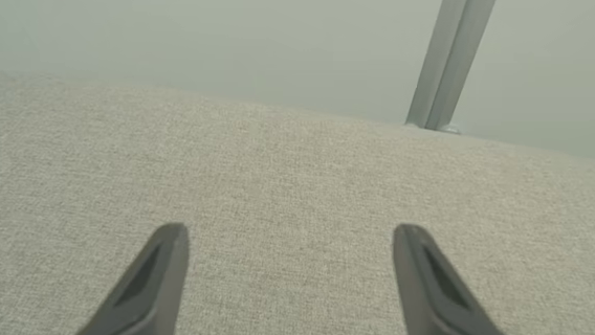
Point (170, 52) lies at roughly 0.748m from the camera.
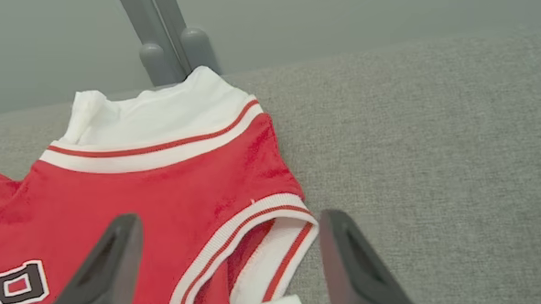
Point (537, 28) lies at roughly 0.320m from the camera.
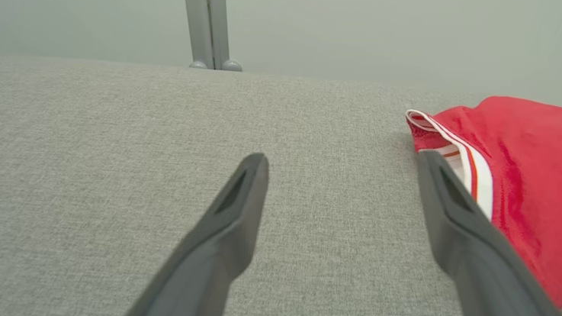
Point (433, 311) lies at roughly 0.200m from the camera.
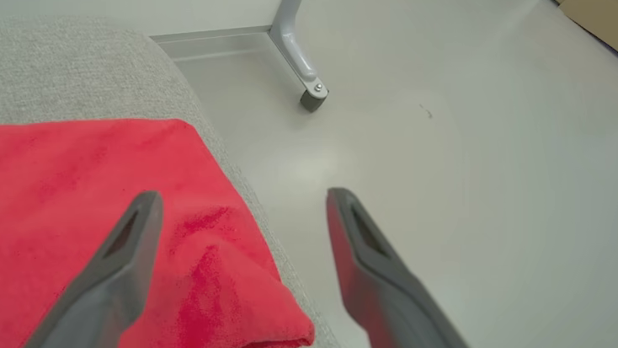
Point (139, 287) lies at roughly 0.082m from the camera.
